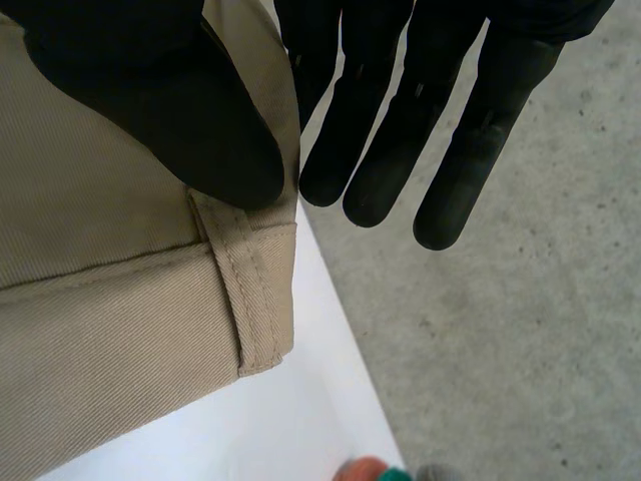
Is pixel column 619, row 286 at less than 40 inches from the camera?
Yes
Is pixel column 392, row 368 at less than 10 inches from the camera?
No
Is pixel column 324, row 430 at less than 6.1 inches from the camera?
No
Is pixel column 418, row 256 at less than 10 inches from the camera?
No
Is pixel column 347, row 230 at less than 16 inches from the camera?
No
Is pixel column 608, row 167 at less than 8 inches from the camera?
No
